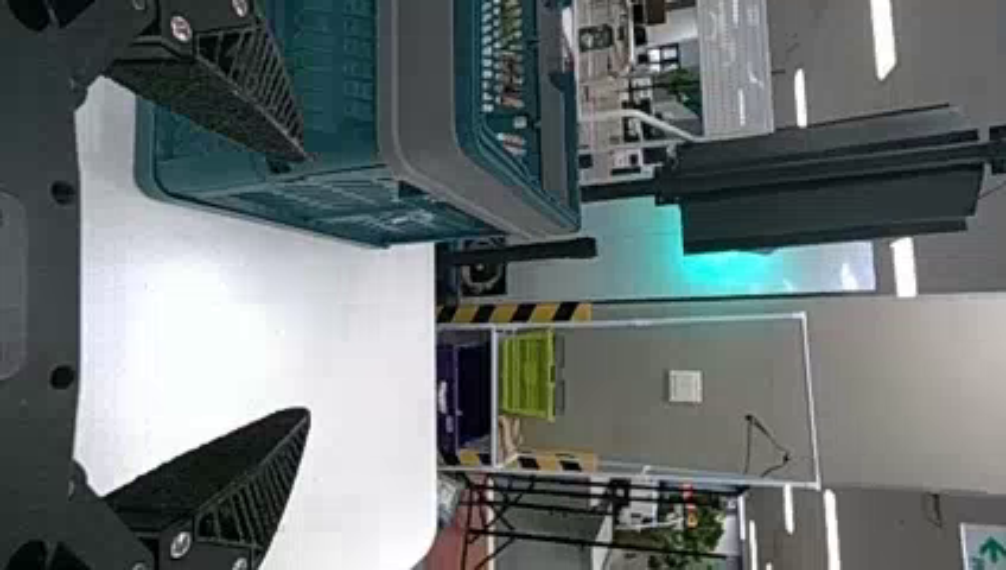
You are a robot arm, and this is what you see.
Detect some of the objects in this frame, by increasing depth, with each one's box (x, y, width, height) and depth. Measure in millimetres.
- teal and gray basket: [138, 0, 441, 247], 278 mm
- purple plastic crate: [437, 344, 54, 110], 2095 mm

